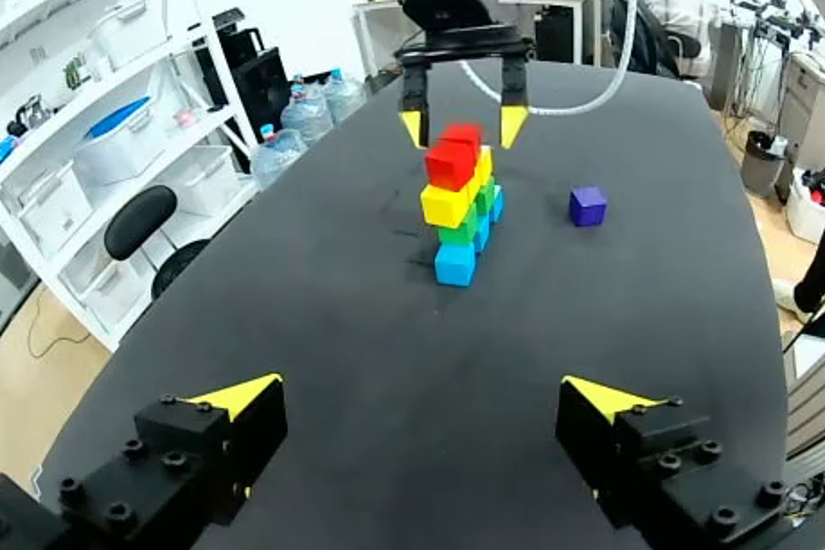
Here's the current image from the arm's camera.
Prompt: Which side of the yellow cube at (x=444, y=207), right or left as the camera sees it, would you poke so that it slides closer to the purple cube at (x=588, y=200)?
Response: Left

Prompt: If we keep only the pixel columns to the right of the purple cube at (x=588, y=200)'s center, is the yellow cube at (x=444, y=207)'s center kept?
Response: No

